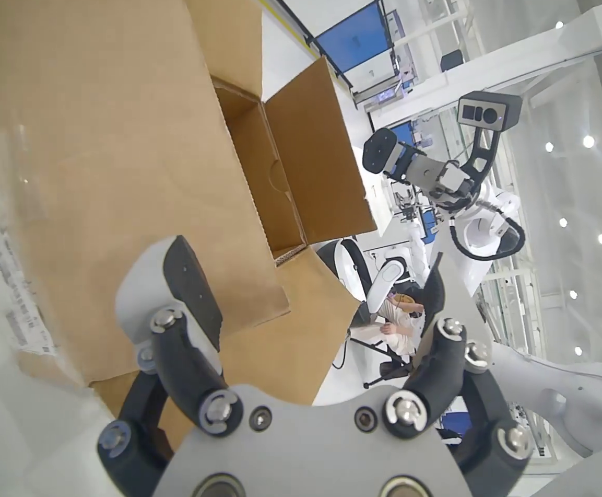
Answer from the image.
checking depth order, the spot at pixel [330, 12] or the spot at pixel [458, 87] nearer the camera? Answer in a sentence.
In the depth comparison of the spot at pixel [330, 12] and the spot at pixel [458, 87], the closer one is the spot at pixel [330, 12].
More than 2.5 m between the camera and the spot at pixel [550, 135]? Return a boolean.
true
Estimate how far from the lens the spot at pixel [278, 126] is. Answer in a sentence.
From where the picture was taken, the spot at pixel [278, 126] is about 0.36 m away.
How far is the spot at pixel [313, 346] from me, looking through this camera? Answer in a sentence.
Along the camera's viewing axis, the spot at pixel [313, 346] is 0.26 m out.
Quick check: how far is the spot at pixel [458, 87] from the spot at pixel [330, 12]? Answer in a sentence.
As the crow flies, the spot at pixel [458, 87] to the spot at pixel [330, 12] is 2.85 m.
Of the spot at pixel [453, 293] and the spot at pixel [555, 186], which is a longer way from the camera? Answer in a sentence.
In this photo, of the spot at pixel [453, 293] and the spot at pixel [555, 186], the more distant one is the spot at pixel [555, 186].
